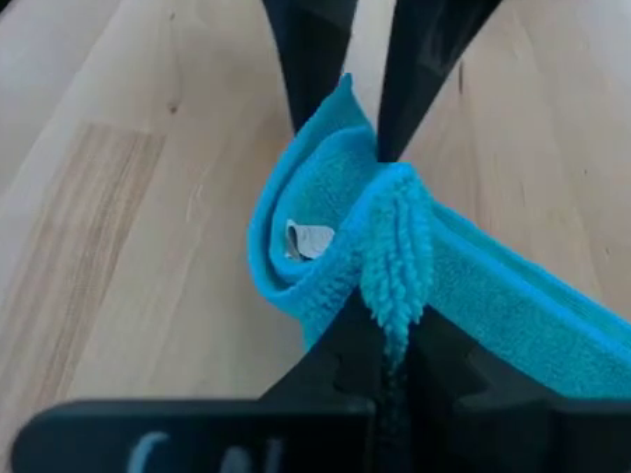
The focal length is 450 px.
[request] Give me the depth of the point at [216, 79]. Answer in cm.
[reply] 22.0 cm
[request] From the camera, how far is the point at [344, 30], in cm?
[reply] 19.0 cm
[request] Report the point-to-point distance between the point at [16, 48] and the point at [101, 203]. Answer in cm.
[reply] 10.0 cm
[request] Find the real distance, not the image one, between the point at [332, 16] and the point at [449, 458]. Answer in cm.
[reply] 17.0 cm
[request] What's the distance from my viewpoint to the point at [332, 16], in cm?
[reply] 18.2 cm
[request] farther from camera: the point at [449, 458] or the point at [66, 371]?
[reply] the point at [66, 371]
[request] What's the range from the camera to the point at [16, 48], in cm?
[reply] 21.3 cm
